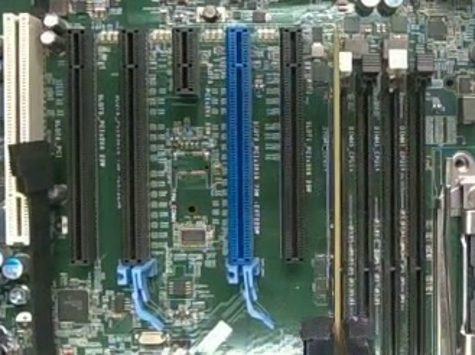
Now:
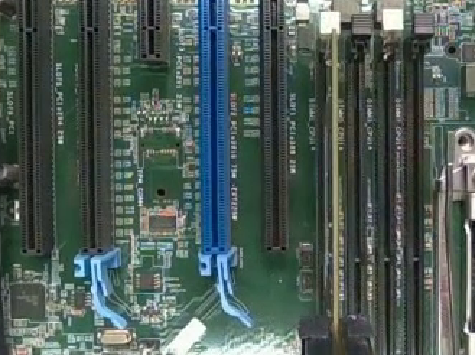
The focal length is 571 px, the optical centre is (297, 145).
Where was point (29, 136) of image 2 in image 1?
[77, 160]
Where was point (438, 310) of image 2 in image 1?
[437, 314]
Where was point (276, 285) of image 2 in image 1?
[294, 291]
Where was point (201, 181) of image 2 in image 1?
[228, 199]
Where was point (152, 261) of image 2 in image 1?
[183, 270]
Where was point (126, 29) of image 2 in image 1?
[161, 65]
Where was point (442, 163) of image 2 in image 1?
[441, 183]
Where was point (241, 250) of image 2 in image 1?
[263, 260]
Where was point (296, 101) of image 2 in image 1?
[312, 128]
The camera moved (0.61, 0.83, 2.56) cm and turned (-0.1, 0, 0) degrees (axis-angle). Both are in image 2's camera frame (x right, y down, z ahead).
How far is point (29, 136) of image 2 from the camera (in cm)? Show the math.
In image 1: (77, 160)
Lens distortion: small
Without the rotation = (77, 160) rotated by (0.1, 0, 0) degrees = (77, 159)
Shift in x = 77 - 29 = 48 px
Pixels from centre = 77 - 297 = -220 px
Depth = (focal length * move right - pixels from centre * move ahead) / shift = (571 * 0.61 - (-220) * 2.56) / 48 = (348.31 - (-563.2)) / 48 = 911.51 / 48 = 19.0 cm
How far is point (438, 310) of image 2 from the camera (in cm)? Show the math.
In image 1: (437, 314)
Lens distortion: small
Without the rotation = (437, 314) rotated by (0.1, 0, 0) degrees = (437, 313)
Shift in y = 313 - 310 = 3 px, too small to triangulate
Depth ~ 20.1 cm
